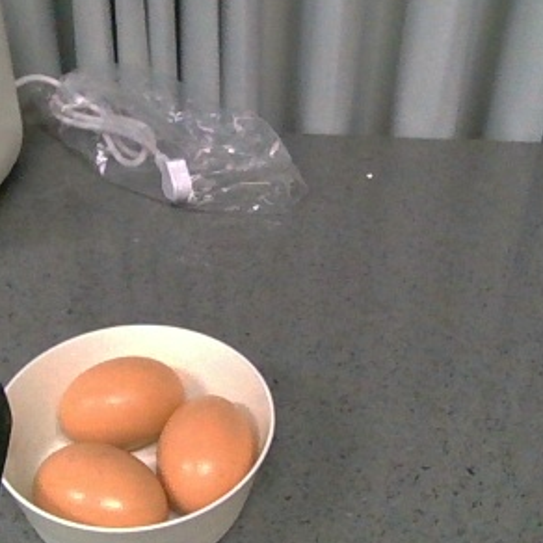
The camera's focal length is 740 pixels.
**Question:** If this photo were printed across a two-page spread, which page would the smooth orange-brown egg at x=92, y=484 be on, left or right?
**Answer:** Left.

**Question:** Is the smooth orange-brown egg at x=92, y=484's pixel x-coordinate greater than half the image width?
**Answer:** No.

